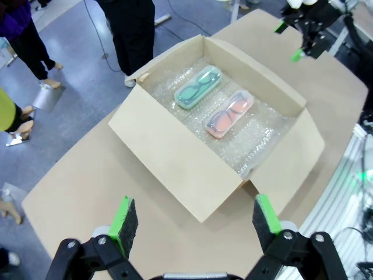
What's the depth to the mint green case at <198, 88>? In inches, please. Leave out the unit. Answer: 22.7
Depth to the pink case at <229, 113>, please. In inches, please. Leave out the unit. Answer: 21.8
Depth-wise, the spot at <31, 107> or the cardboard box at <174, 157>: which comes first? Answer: cardboard box at <174, 157>
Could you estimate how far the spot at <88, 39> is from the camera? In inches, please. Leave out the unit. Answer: 79.7
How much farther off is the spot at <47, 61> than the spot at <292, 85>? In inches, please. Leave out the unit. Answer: 40.1
